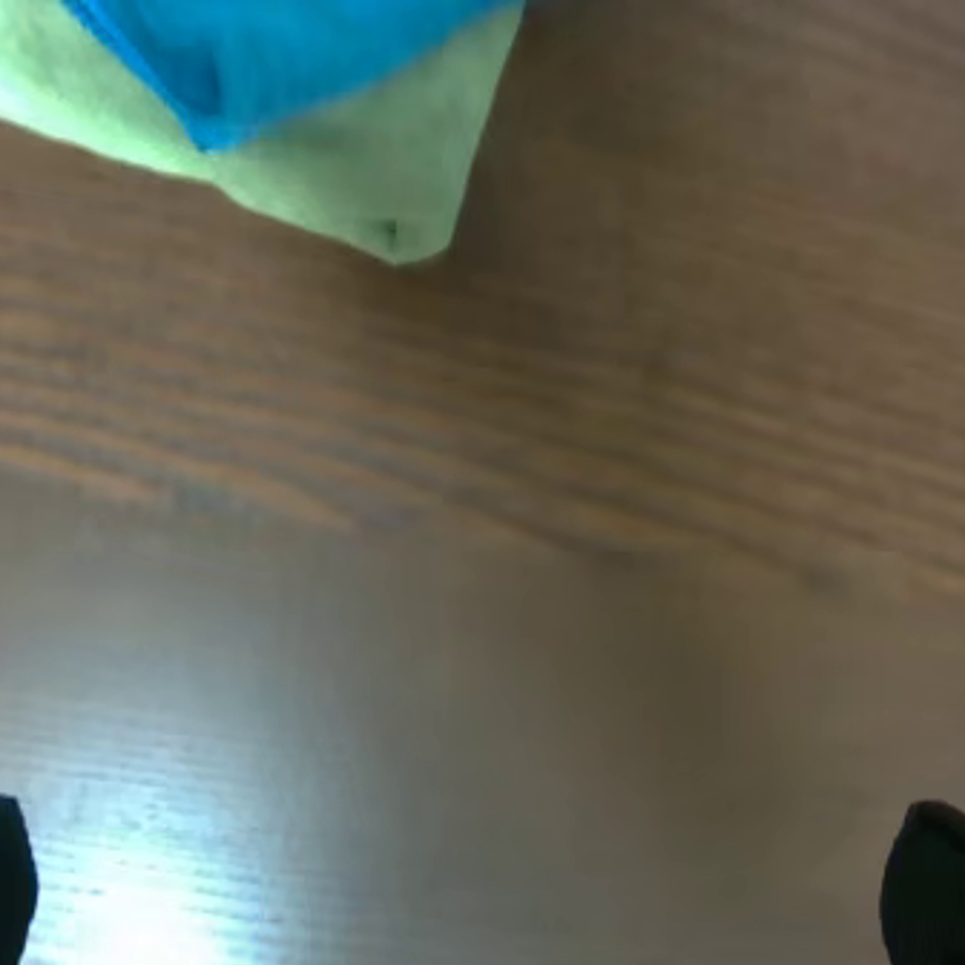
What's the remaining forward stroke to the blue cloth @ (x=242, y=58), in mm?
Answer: 186
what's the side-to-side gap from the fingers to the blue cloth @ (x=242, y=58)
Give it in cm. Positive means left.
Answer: +5
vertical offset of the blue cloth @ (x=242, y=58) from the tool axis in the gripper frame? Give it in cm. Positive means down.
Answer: -7
